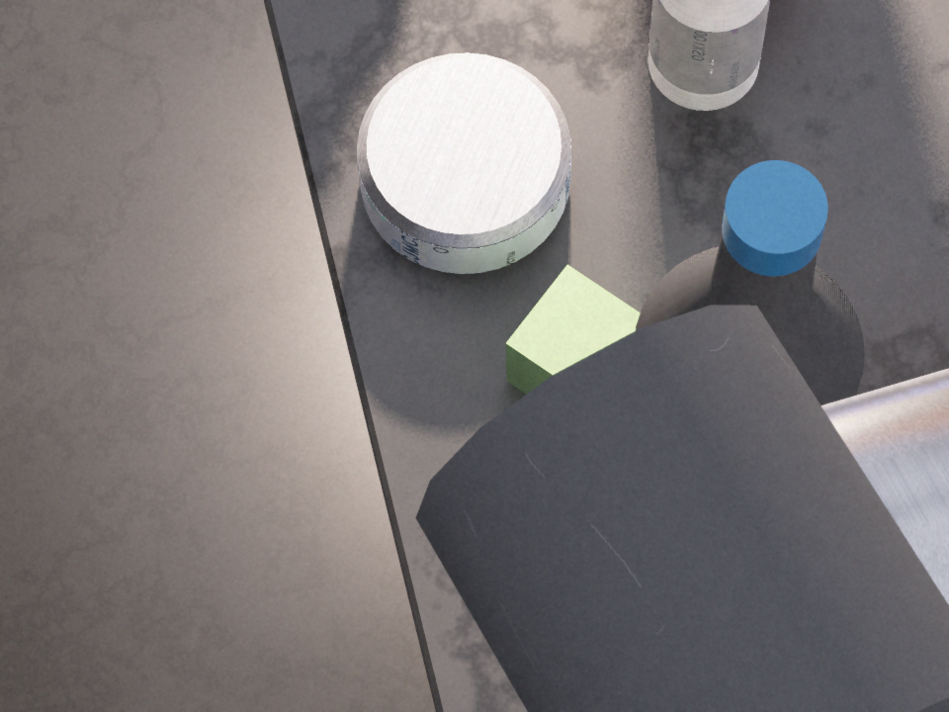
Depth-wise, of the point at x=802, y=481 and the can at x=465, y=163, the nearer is the point at x=802, y=481.
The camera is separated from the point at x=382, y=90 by 1187 mm.
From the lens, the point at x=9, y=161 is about 1925 mm away.
